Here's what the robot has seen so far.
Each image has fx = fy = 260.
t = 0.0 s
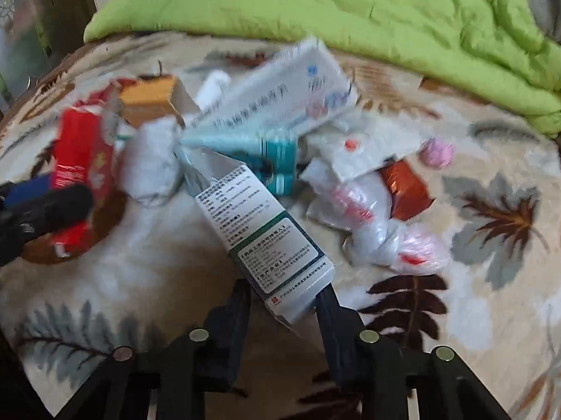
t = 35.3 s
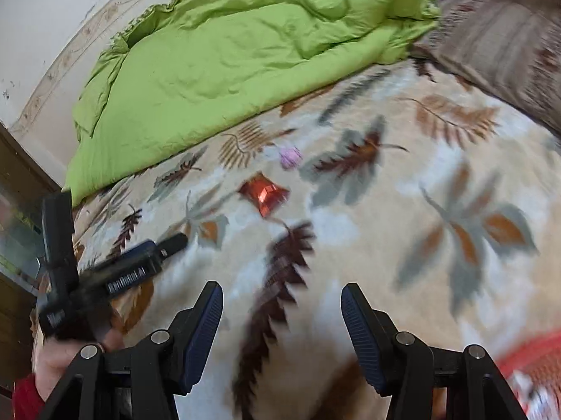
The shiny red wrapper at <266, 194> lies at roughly 13 inches from the camera.
